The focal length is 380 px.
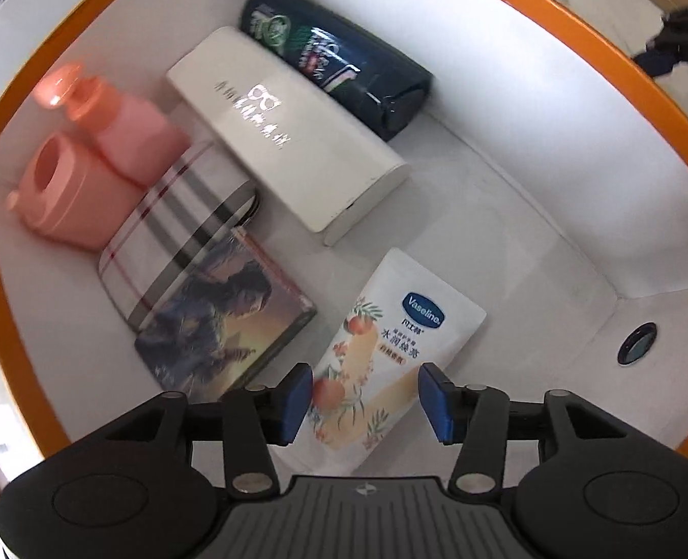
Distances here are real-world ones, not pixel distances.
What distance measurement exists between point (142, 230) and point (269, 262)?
0.290 ft

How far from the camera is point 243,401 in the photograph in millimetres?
95

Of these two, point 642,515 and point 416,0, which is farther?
point 416,0

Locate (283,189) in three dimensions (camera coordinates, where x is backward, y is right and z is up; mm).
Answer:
(-187, -30, 45)

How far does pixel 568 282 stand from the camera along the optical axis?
188mm

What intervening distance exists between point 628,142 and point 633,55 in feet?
0.628

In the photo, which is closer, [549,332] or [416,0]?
[416,0]

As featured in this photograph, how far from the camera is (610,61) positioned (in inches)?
3.67

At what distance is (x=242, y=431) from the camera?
8.0cm

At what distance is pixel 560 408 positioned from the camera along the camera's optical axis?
0.269 feet

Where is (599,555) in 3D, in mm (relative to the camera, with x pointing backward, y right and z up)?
(-34, 36, -40)

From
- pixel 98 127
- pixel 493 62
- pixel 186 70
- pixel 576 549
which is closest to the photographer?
pixel 576 549

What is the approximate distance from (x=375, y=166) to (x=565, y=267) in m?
0.120

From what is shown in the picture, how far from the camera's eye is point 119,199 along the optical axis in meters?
0.206

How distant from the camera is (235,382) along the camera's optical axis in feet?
0.606

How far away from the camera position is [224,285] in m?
0.194

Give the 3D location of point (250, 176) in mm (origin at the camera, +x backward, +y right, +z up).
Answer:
(-204, -52, 58)

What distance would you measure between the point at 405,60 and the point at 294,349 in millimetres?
173

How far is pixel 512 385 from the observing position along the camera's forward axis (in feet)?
0.612

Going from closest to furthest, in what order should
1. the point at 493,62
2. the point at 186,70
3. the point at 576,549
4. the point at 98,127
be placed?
the point at 576,549 < the point at 493,62 < the point at 98,127 < the point at 186,70

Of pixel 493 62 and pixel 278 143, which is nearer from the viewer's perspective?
pixel 493 62

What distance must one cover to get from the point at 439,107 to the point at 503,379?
0.521 feet

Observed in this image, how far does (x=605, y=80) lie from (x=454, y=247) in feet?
0.394
